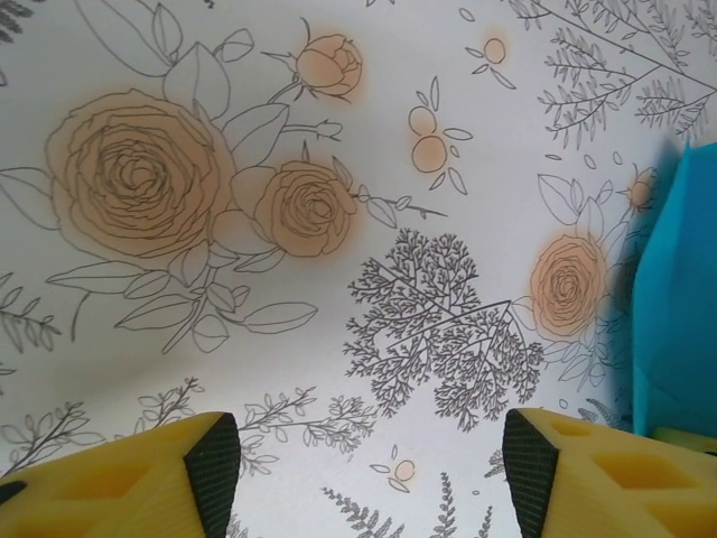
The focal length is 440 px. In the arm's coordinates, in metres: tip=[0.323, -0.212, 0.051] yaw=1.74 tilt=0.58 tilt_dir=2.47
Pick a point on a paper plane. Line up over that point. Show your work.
Paper plane: pixel (678, 304)
Going straight down, the gripper lands at: (314, 379)
Offset right in the image ≈ 0.159 m
Offset up in the image ≈ 0.010 m
Image right, in the arm's axes = (cos(yaw), sin(yaw)) = (cos(1.74), sin(1.74)) = (-0.168, 0.986)
Image up, in the arm's axes = (-sin(yaw), cos(yaw)) = (-0.986, -0.168)
Move = offset right × image right + offset up × image up = 0.159 × (-0.168, 0.986) + 0.010 × (-0.986, -0.168) = (-0.037, 0.155) m
Goal = tip + move = (0.323, -0.212) + (-0.037, 0.155) = (0.286, -0.057) m
Length of the move = √((-0.037)² + 0.155²) = 0.159 m
Lined up before moving (within 0.02 m)? 0.159 ≥ 0.02, so no
